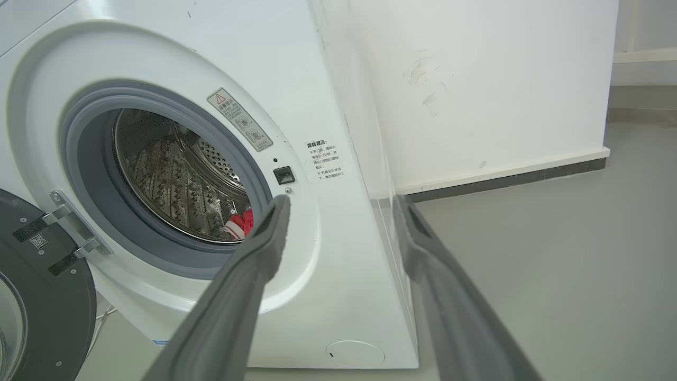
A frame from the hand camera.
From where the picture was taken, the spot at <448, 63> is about 0.73 m away.
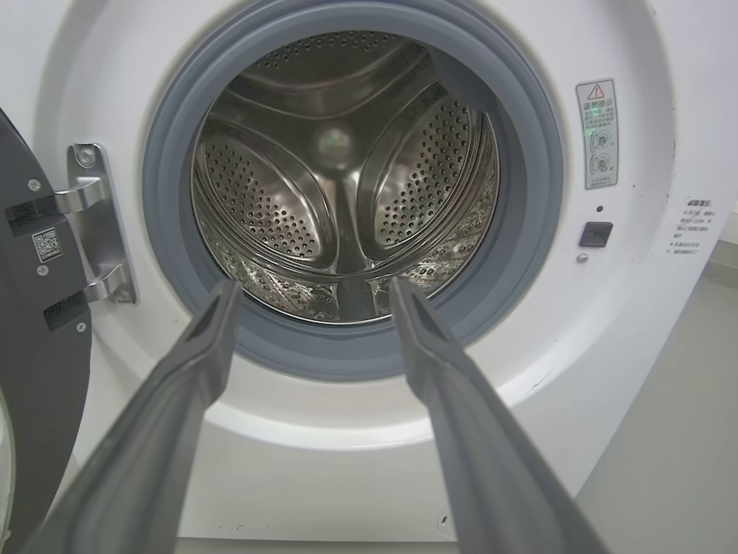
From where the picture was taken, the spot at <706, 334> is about 1.06 m away.
